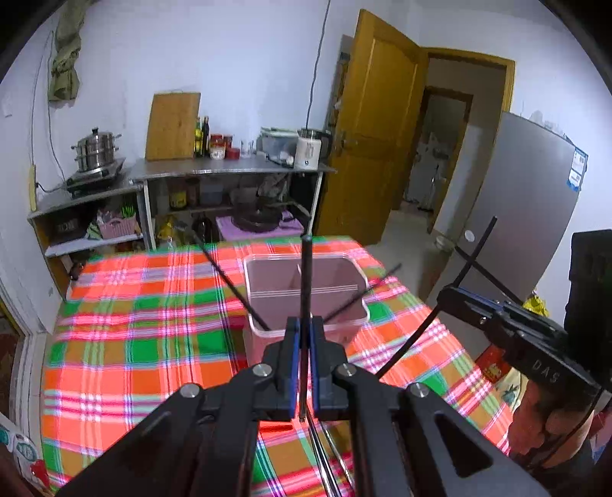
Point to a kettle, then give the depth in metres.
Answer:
(312, 149), 1.231 metres

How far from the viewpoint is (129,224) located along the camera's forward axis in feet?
3.061

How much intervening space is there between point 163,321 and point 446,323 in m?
1.307

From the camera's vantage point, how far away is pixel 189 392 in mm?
61

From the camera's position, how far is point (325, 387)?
0.071 metres

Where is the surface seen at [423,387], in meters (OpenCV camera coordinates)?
(0.040, 0.042, 0.063)

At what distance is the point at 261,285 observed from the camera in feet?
1.021

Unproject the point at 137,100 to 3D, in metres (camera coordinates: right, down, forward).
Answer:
(-1.000, -0.980, 0.895)

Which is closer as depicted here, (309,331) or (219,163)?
(309,331)

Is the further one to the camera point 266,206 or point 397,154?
point 397,154

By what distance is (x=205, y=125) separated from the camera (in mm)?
1204

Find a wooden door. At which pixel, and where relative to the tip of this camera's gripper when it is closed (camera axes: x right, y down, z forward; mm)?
(375,126), offset (521, -1011, 1300)

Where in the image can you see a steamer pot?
[95, 151]

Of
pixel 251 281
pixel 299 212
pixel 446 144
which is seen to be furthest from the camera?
pixel 446 144

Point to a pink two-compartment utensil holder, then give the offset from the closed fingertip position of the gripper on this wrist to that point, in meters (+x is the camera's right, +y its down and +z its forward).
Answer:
[275,308], offset (-0.032, 0.020, 0.145)

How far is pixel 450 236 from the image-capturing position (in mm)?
2597

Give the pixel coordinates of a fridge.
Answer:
[516, 199]

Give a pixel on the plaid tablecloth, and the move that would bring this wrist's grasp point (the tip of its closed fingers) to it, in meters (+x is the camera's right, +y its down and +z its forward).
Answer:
(145, 306), offset (-0.276, 0.042, 0.212)

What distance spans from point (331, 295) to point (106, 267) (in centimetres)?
50.0

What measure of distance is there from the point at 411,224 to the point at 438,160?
1.559 m

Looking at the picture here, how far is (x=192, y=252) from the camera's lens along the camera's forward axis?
1.664 feet

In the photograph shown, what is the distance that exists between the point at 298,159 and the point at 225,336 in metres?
1.190

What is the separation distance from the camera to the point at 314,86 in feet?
4.540
